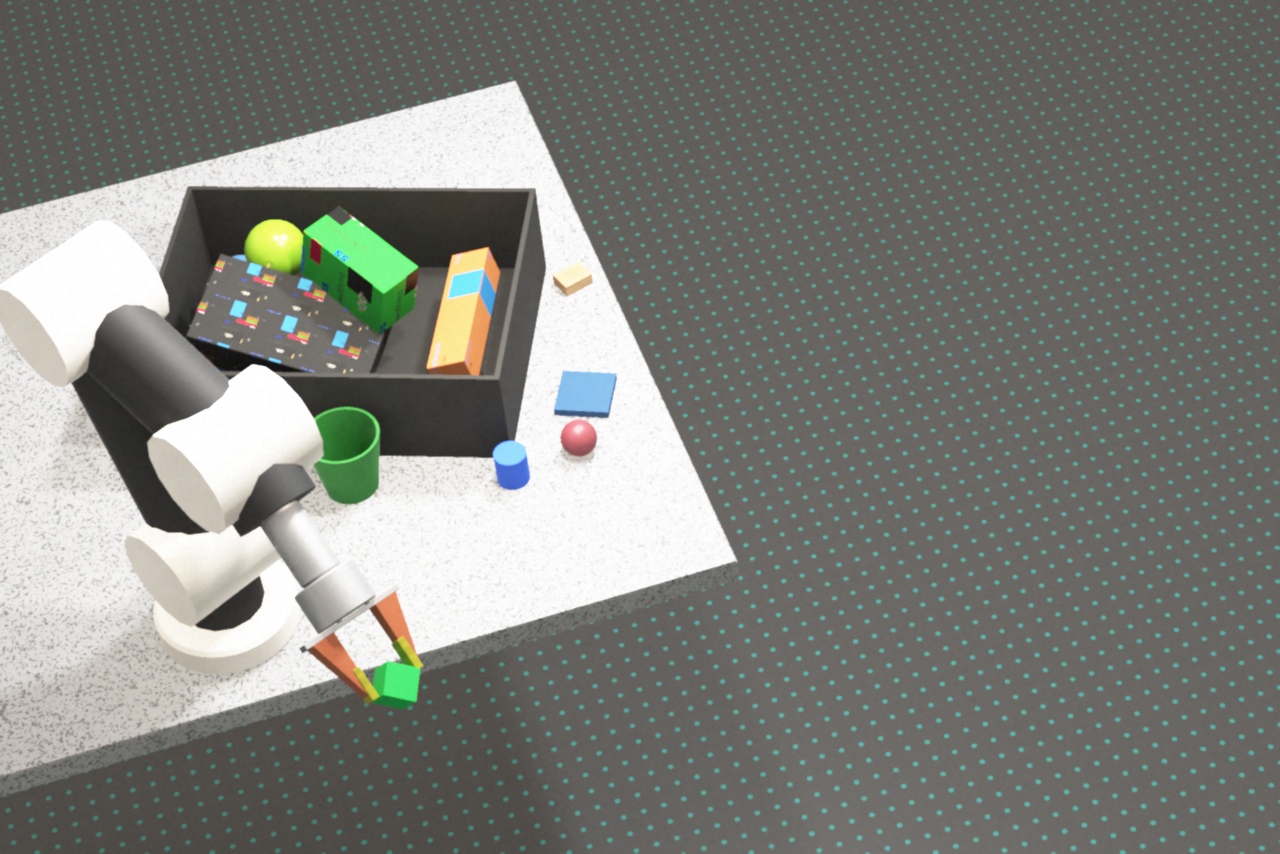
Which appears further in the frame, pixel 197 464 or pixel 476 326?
pixel 476 326

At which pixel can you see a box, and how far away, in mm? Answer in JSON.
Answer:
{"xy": [464, 314], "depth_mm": 2776}

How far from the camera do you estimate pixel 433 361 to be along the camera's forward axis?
8.959 feet

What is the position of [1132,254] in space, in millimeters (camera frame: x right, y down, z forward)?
(759, -266, 3936)

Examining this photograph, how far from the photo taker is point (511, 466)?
105.24 inches

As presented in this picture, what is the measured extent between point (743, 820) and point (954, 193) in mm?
1239

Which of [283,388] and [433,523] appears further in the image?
[433,523]

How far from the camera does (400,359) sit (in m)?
2.85

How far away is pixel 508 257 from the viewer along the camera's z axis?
2924 mm

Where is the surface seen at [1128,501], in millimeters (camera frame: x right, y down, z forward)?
(686, 105, 3589)

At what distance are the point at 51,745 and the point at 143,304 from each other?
467 millimetres

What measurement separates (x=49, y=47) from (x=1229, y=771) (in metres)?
2.46

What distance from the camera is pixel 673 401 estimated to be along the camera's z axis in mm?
3794

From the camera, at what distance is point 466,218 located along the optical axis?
2886 millimetres

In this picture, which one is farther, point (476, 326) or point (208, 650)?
point (476, 326)

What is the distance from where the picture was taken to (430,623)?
2582 millimetres

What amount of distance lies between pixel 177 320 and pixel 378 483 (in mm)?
327

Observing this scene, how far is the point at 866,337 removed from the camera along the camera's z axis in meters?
3.86
